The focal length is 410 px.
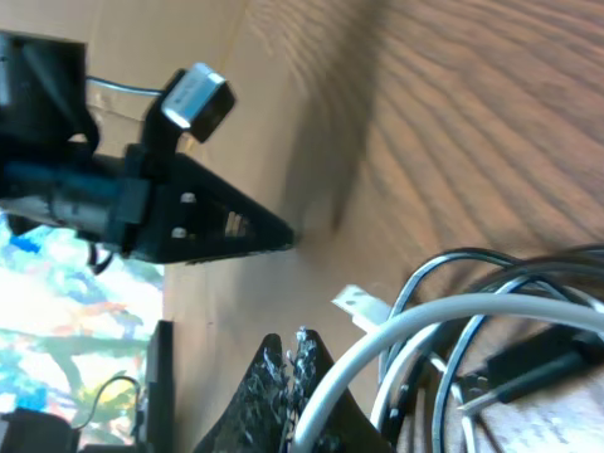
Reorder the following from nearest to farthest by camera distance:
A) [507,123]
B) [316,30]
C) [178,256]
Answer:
1. [507,123]
2. [178,256]
3. [316,30]

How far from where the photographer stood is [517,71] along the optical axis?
0.163m

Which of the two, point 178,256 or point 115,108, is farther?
point 115,108

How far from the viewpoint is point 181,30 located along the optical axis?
0.693m

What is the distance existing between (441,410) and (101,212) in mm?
210

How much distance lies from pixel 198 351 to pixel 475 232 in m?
0.363

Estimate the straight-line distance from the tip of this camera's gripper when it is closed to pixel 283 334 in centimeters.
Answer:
18.9

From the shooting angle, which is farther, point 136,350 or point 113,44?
point 136,350

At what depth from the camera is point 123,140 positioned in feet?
2.578

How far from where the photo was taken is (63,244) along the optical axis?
0.893 metres

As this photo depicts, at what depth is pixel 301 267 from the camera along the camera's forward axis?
28.0cm

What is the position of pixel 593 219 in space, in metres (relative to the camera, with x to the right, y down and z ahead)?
(0.087, -0.002, 0.125)

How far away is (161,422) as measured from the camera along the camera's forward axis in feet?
1.509

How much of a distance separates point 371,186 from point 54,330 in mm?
1094

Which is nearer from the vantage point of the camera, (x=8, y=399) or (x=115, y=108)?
(x=115, y=108)

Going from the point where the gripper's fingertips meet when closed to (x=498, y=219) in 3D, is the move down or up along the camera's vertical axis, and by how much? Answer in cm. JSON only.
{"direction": "up", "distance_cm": 3.7}

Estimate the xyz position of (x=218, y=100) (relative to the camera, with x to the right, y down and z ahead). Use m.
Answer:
(-0.053, -0.080, 0.255)

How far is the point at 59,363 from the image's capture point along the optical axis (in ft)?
3.614

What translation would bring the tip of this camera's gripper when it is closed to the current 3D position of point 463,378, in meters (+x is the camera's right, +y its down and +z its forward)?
(0.058, 0.016, 0.042)

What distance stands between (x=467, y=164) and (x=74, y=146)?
23.4 centimetres

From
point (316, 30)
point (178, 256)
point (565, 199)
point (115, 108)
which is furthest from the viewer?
point (115, 108)

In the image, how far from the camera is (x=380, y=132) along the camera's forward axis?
0.773ft

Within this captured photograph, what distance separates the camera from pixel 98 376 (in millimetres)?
1169

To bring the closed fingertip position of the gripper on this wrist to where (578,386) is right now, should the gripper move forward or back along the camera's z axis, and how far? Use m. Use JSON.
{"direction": "forward", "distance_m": 0.023}

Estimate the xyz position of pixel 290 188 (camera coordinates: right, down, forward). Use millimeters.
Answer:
(-10, -31, 330)

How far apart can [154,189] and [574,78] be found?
0.204 m

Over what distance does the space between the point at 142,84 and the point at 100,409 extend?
1.044m
